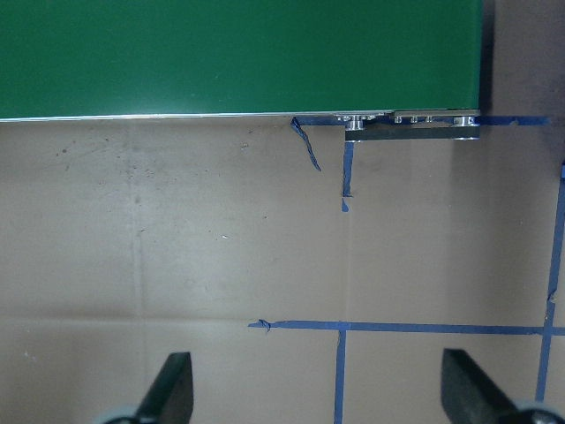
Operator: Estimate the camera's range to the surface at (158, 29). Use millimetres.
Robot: 388 mm.
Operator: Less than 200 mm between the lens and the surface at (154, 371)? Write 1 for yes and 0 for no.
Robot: 0
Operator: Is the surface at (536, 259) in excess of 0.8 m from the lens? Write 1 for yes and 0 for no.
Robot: 0
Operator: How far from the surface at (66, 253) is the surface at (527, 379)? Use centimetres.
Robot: 57.5 cm.
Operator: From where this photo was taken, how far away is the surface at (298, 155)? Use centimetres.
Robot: 46.6 cm.
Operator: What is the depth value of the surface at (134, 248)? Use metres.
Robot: 0.493 m.
